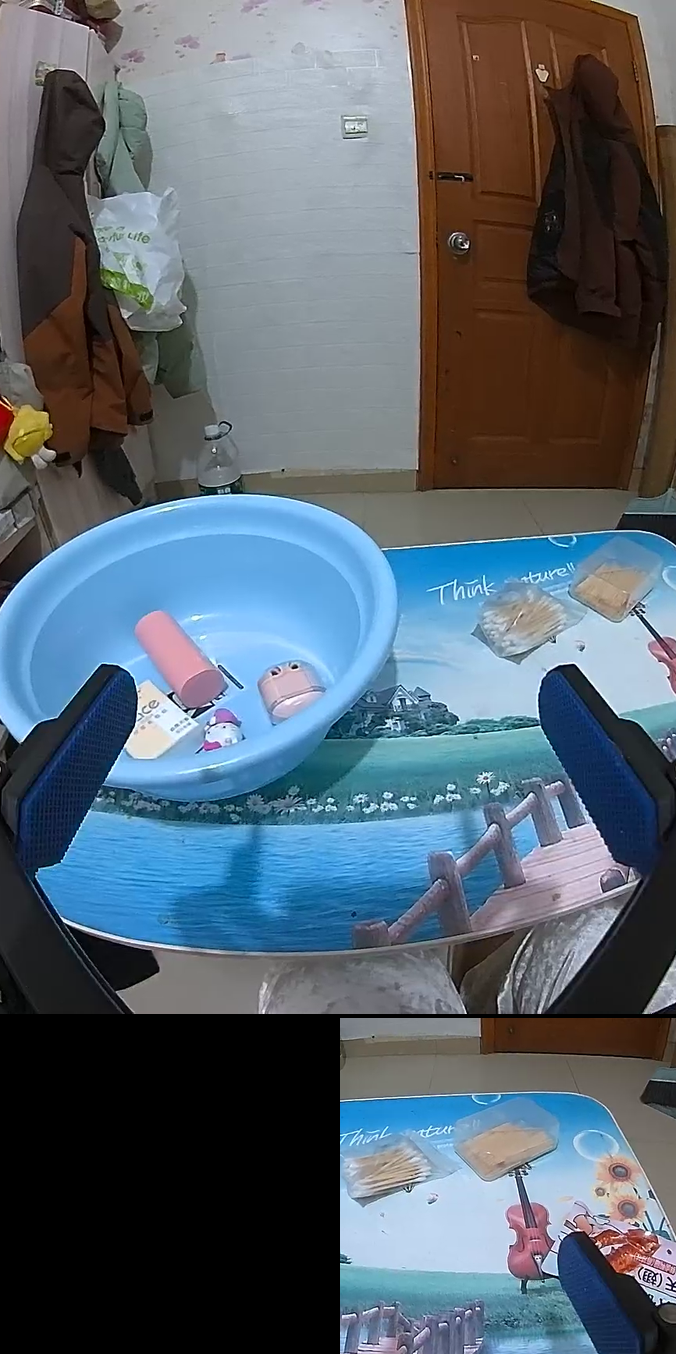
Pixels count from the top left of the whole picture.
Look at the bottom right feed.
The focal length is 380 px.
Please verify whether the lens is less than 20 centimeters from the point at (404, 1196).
No.
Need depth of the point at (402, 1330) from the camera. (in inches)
Around 9.3 inches.
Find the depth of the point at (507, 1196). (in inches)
Around 13.1 inches.
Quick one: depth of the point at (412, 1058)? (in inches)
Around 63.2 inches.
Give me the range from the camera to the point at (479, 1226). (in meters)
Around 0.307 meters.
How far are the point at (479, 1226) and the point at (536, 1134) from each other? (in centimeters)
Around 12.0 centimeters.
